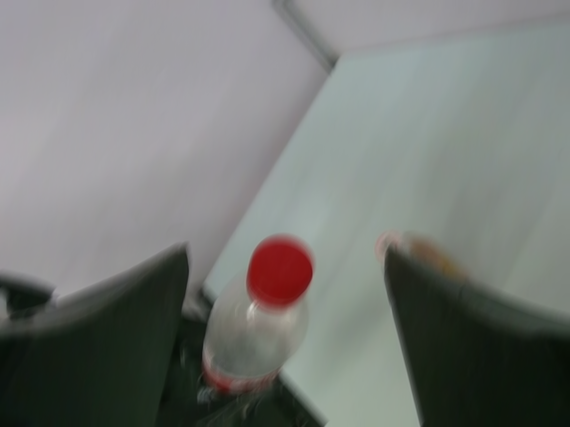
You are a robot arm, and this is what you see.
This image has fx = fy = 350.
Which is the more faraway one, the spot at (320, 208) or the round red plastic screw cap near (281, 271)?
spot at (320, 208)
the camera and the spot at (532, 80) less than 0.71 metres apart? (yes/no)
Yes.
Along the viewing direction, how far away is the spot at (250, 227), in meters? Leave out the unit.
0.835
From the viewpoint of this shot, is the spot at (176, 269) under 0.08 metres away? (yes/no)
No.
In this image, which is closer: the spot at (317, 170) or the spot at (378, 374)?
spot at (378, 374)
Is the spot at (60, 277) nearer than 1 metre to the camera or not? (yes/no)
Yes.
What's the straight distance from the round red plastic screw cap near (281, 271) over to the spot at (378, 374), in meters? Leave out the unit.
0.378
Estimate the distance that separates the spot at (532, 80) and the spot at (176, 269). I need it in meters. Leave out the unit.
0.595
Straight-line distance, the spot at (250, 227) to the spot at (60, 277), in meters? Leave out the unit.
0.422
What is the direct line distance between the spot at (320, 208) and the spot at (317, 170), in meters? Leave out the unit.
0.105
